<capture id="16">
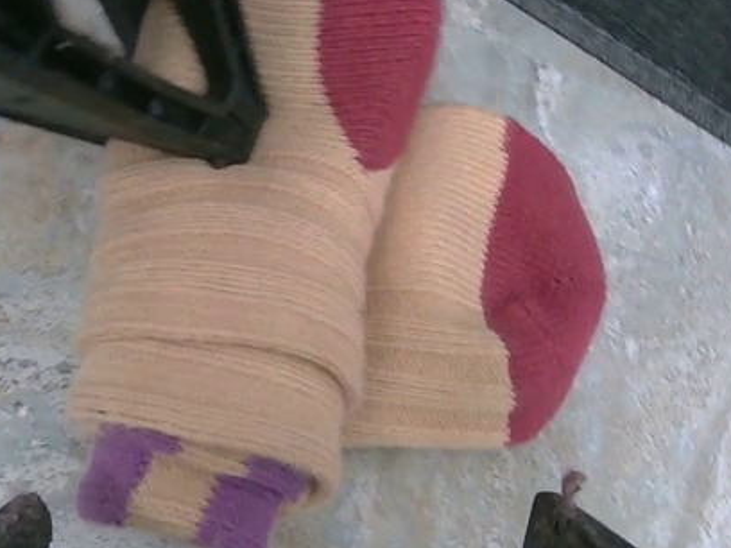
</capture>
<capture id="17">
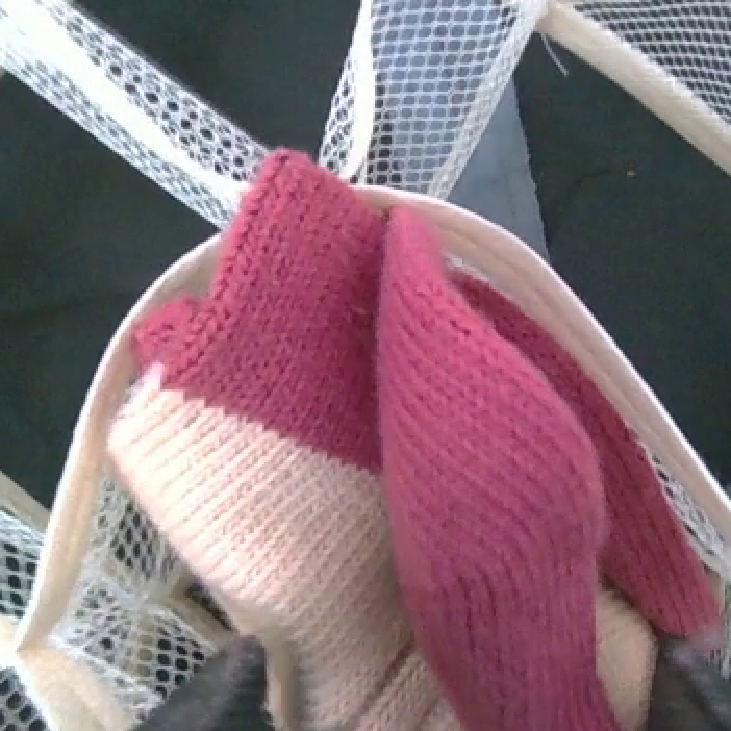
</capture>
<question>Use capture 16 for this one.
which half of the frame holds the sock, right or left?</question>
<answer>left</answer>
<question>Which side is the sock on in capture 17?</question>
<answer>right</answer>
